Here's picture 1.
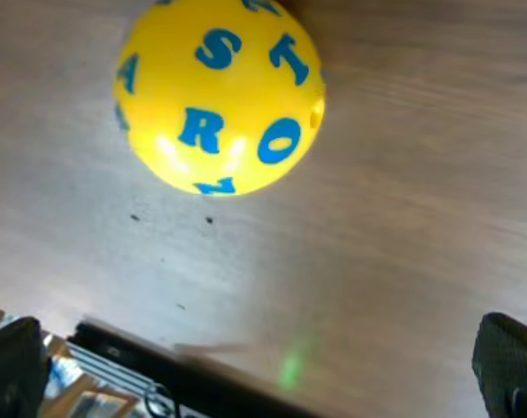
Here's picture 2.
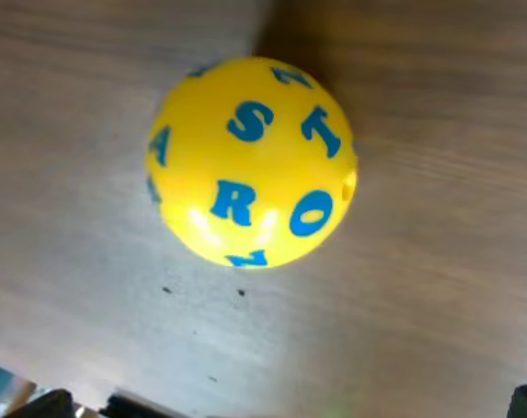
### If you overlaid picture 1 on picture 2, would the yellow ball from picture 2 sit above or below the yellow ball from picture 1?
below

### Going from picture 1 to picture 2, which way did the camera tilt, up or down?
up

